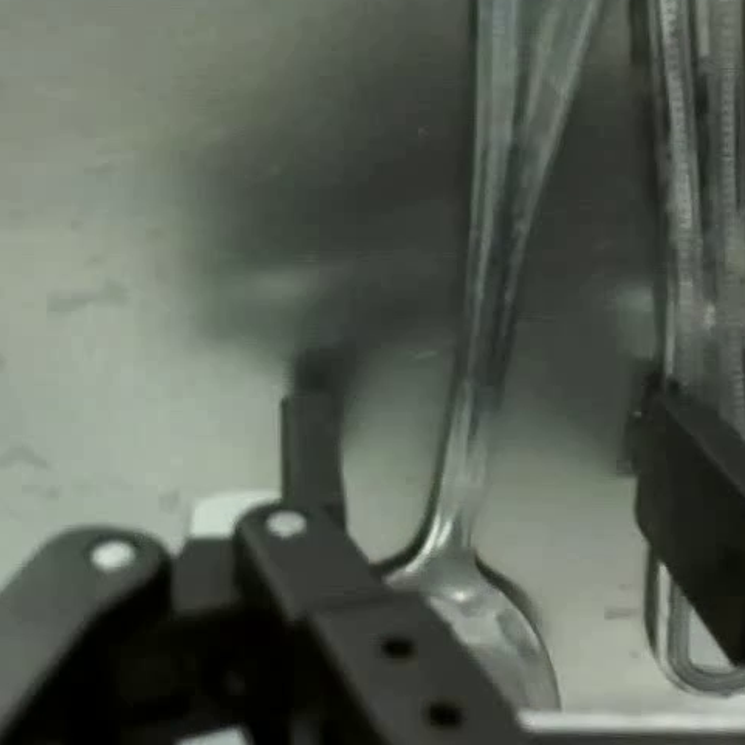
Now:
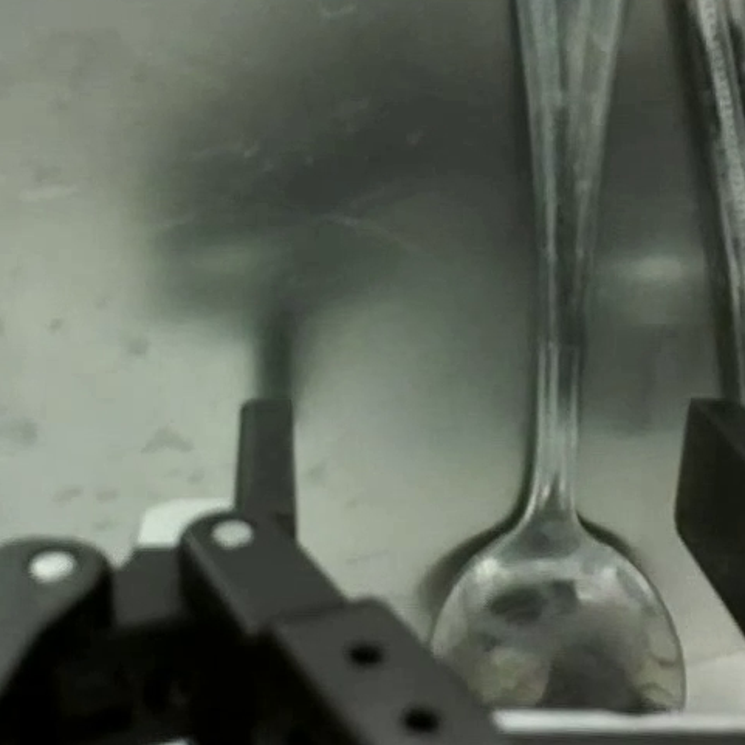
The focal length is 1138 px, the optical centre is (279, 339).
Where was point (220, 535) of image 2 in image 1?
on the gripper
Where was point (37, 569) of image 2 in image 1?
on the gripper
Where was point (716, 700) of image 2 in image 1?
out of view
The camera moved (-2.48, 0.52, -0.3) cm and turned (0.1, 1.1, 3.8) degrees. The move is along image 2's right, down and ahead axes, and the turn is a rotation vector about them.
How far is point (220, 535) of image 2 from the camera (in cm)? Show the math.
In image 1: it moves with the camera, so can't triangulate
Estimated depth: about 12.2 cm
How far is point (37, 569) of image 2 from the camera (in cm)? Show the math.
In image 1: it moves with the camera, so can't triangulate
Estimated depth: about 11.4 cm
